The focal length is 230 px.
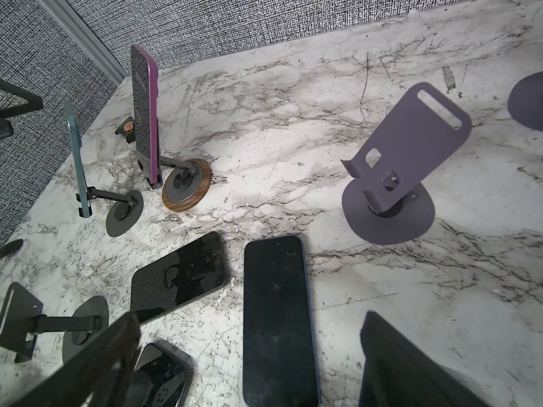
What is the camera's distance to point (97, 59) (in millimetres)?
635

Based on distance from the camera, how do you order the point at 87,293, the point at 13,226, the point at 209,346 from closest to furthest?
1. the point at 209,346
2. the point at 87,293
3. the point at 13,226

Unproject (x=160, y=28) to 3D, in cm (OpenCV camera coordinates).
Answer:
(-28.3, -41.5, 54.6)

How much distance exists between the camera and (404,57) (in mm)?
354

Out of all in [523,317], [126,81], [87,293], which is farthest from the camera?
[126,81]

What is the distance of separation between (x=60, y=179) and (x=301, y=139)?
2.070ft

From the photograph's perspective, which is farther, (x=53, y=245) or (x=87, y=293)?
(x=53, y=245)

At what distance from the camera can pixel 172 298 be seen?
0.929 feet

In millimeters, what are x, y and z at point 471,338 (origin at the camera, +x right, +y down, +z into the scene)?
(155, 98, 194)

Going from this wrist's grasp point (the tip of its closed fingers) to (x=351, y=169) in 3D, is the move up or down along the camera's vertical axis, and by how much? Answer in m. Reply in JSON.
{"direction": "up", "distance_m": 0.079}

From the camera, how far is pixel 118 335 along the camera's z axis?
7.9 centimetres

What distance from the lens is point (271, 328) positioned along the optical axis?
0.233 meters

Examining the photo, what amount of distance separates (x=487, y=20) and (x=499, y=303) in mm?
357

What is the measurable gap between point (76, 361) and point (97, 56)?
866 millimetres

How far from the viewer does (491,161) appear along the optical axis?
24.9 centimetres

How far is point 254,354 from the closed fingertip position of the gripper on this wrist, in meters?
0.159

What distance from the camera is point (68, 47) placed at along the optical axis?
0.571 m

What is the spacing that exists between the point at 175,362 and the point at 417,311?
0.247 m

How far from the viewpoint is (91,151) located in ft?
1.862

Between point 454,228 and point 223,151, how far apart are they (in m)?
0.324

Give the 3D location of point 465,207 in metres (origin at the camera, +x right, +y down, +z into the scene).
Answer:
(0.186, 0.003, 0.237)

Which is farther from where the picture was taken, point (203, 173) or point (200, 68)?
point (200, 68)

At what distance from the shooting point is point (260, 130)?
387 millimetres

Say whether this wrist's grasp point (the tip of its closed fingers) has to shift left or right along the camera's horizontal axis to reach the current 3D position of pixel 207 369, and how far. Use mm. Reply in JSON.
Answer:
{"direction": "left", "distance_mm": 61}

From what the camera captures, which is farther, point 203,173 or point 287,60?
point 287,60

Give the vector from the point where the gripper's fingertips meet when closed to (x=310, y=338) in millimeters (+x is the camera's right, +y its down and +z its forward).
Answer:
(43, 68, 122)

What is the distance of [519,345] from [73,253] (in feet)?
1.949
